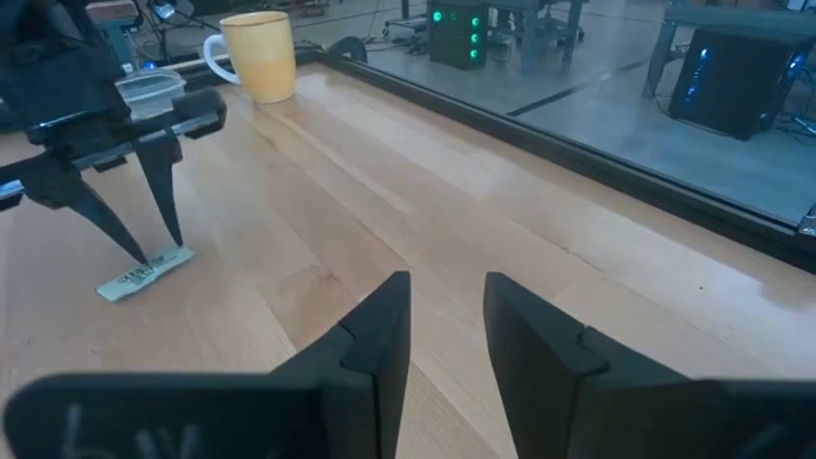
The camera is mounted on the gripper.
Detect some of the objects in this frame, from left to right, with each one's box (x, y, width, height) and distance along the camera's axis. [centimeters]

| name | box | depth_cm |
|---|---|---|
| yellow mug | [203, 11, 93, 92] | 51.7 |
| black computer tower | [427, 0, 61, 70] | 329.8 |
| black computer tower | [669, 29, 144, 111] | 233.7 |

